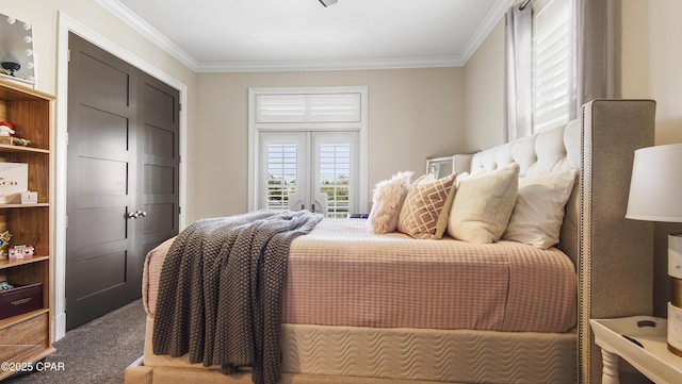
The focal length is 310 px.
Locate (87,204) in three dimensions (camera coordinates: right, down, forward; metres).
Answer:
(-2.00, 0.10, 2.46)

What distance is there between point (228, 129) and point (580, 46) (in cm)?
364

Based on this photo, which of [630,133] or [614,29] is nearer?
[630,133]

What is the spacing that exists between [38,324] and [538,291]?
2.60 metres

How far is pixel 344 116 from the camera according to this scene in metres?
3.92

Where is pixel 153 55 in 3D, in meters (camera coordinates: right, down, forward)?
(-1.96, -1.43, 3.25)

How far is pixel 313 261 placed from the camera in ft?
4.38

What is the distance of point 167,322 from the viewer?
134 centimetres

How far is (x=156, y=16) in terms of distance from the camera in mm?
2926

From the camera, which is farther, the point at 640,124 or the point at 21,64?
the point at 21,64

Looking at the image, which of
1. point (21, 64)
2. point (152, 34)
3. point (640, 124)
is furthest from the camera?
point (152, 34)

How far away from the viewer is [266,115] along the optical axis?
4.02 meters

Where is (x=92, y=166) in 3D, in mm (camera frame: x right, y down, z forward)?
(-1999, -205, 2492)

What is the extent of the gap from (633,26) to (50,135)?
123 inches

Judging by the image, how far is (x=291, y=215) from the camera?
7.15ft

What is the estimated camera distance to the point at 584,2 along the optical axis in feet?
5.05

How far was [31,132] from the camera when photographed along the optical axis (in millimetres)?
1858

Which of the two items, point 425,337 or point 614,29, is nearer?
point 425,337

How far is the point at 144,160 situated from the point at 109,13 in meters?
1.30

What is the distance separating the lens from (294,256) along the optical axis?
1349 millimetres

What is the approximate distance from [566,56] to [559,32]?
0.67 feet

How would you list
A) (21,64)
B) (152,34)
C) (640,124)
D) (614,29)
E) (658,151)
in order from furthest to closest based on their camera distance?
(152,34) > (21,64) > (614,29) > (640,124) > (658,151)

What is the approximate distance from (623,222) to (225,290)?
1.57 meters
